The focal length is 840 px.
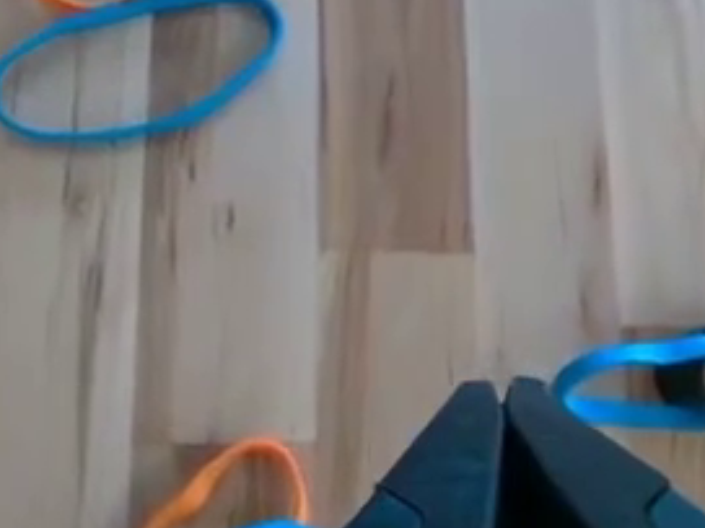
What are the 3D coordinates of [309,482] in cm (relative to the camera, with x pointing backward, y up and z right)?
(-20.9, -5.4, -1.0)

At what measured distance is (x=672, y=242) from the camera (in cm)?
24.6

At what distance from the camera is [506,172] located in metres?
0.238

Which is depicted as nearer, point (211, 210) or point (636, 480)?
point (636, 480)

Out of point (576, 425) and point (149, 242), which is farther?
point (149, 242)

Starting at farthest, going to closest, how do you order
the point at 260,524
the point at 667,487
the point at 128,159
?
1. the point at 128,159
2. the point at 260,524
3. the point at 667,487

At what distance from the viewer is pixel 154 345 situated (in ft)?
0.682

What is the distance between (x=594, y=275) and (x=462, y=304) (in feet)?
0.137

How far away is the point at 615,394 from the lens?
0.758 feet

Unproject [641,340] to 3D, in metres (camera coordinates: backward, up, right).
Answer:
(-0.236, -0.022, 0.084)

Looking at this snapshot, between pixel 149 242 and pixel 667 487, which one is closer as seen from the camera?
pixel 667 487

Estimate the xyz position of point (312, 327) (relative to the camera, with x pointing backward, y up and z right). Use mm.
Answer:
(-217, -16, -10)

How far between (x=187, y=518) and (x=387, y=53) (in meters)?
0.134

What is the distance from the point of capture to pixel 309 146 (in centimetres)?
22.8

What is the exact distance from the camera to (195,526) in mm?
200

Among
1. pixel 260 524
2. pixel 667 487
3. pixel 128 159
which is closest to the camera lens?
pixel 667 487

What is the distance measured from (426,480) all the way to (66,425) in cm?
14.7

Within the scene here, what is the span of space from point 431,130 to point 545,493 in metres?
0.171

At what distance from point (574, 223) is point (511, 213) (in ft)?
0.064

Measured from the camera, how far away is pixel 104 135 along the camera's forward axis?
0.705ft

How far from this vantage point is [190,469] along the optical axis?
0.204m

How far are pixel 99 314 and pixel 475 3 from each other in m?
0.138

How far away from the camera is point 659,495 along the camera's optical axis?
7.0 cm
